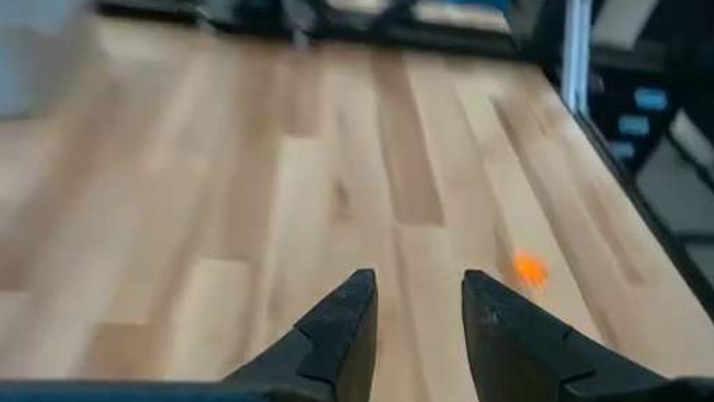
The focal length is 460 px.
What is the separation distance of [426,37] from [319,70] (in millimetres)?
154

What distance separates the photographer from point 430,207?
1.200 feet

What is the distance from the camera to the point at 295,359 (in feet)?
0.209

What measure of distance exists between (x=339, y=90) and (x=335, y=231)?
0.205 m

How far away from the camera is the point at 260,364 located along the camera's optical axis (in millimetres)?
62

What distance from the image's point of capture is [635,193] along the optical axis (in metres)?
0.415

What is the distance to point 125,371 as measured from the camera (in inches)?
9.49

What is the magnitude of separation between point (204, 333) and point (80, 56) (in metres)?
0.345

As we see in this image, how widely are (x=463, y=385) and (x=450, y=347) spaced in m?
0.024

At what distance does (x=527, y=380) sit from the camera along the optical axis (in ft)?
0.222

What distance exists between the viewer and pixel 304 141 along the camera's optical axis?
16.18 inches

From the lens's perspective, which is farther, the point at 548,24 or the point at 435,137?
the point at 548,24

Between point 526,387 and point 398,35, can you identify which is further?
point 398,35

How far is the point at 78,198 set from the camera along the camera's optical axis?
1.074 ft

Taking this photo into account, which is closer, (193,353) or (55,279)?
(193,353)

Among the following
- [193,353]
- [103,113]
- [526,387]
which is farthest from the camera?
[103,113]

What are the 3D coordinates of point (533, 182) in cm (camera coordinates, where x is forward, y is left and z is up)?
(40.9, -16.2, 1.7)

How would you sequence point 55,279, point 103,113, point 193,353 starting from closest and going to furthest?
point 193,353 < point 55,279 < point 103,113

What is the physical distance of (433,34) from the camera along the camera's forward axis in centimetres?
58.3

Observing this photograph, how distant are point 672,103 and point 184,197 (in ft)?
2.127

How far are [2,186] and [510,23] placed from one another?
2.020ft

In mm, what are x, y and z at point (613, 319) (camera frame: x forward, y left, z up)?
(301, -177, -82)

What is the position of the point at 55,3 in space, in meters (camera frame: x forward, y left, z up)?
(0.491, 0.311, 0.204)
